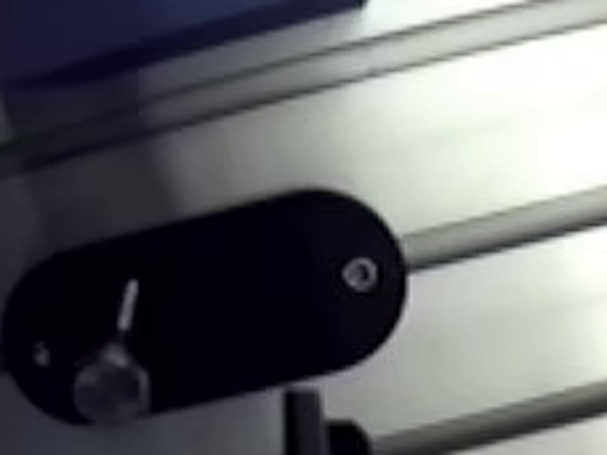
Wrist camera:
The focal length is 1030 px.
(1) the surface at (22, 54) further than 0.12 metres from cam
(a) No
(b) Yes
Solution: (b)
